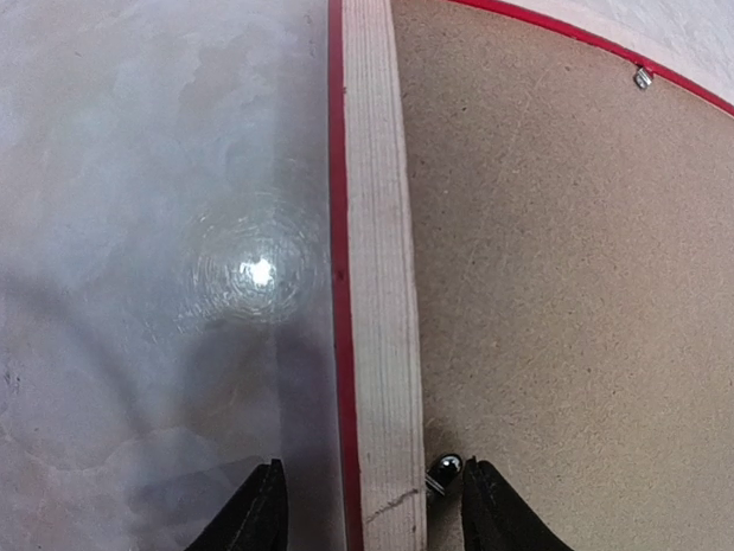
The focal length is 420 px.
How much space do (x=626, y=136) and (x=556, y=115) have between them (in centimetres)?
3.5

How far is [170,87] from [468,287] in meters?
0.101

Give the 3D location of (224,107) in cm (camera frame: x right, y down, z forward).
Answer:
(-4.0, -4.7, 10.6)

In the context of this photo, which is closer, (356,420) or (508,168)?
(356,420)

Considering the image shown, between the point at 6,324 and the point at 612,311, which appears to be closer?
the point at 6,324

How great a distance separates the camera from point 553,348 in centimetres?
11.2

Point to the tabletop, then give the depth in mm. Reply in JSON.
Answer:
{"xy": [142, 168], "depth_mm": 99}

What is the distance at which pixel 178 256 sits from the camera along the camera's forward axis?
3.87 inches

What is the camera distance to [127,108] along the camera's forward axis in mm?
99

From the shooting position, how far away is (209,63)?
0.107 meters

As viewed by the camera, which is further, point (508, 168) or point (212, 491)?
point (508, 168)

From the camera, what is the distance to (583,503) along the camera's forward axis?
109mm

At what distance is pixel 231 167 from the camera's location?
0.344ft

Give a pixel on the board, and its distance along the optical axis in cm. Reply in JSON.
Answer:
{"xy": [557, 287], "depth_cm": 11.5}

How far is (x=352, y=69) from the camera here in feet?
0.313

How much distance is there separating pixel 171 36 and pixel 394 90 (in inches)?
2.88

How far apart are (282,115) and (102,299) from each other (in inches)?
2.73

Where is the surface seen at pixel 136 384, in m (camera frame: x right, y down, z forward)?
(-0.057, 0.027, 0.091)

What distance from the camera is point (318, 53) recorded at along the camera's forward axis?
116mm
